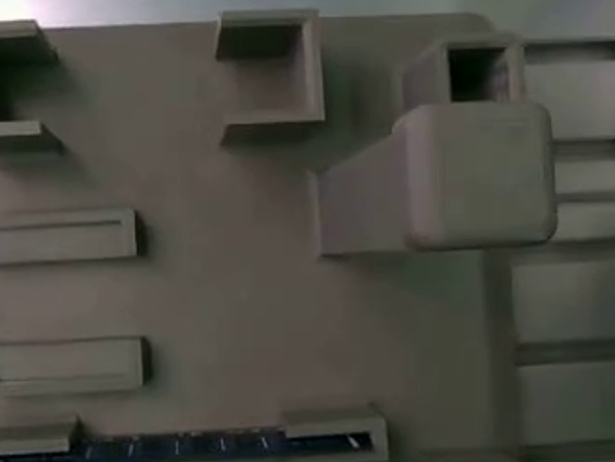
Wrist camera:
Is it the spot at pixel (x=567, y=453) or the spot at pixel (x=315, y=432) that's closer to the camera?
spot at pixel (x=315, y=432)

which of the spot at pixel (x=44, y=419) and the spot at pixel (x=542, y=406) does the camera see from farther away
spot at pixel (x=542, y=406)

Quick one: depth of the spot at pixel (x=443, y=380) (centimetres)? No need to be exact. Just the number.
30

How far from the camera would you say the spot at pixel (x=540, y=327) is (centimetres)? No need to be exact. Just the number.
31

Range to the spot at pixel (x=385, y=100) (centimetres)? No need to be exact. Just the number.
29

